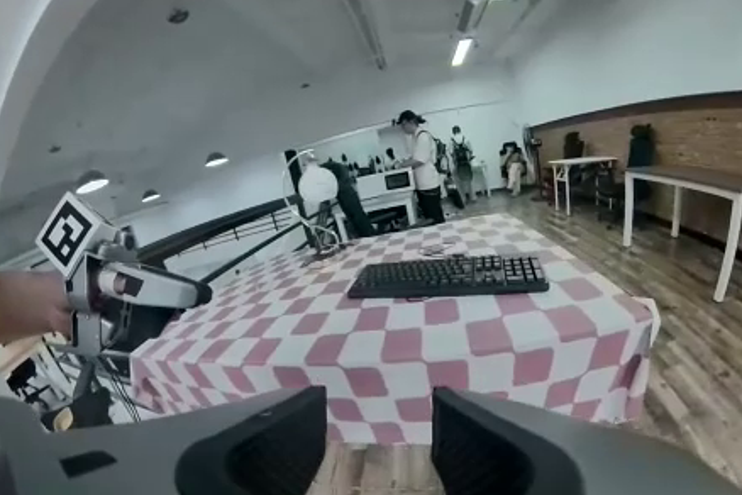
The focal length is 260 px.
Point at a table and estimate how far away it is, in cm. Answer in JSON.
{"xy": [400, 339], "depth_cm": 43.7}
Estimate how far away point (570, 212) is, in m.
3.390
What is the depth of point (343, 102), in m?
5.896
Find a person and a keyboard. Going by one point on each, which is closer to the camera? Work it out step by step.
Person: at (422, 163), depth ≈ 275.8 cm
Keyboard: at (448, 278), depth ≈ 55.3 cm
Depths: 55.3 < 275.8
Closer: keyboard
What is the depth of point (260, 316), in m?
0.644
